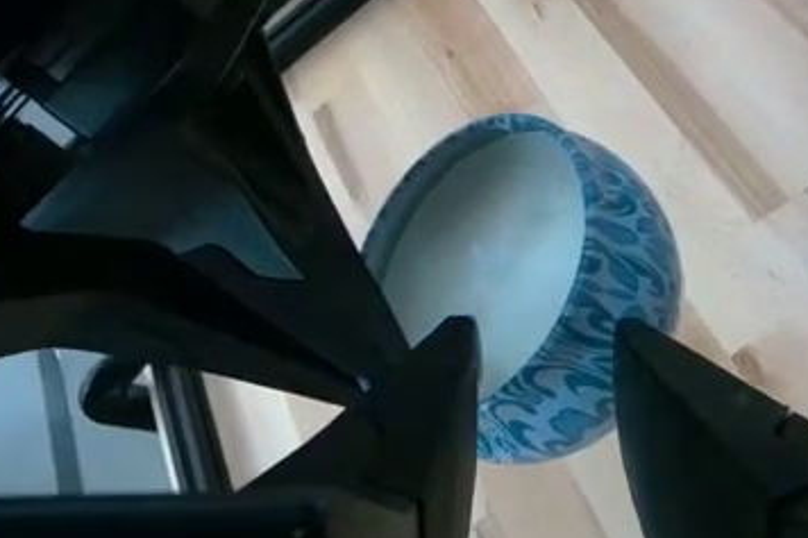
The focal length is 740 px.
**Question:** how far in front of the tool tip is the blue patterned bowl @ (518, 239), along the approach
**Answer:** The blue patterned bowl @ (518, 239): 26mm.

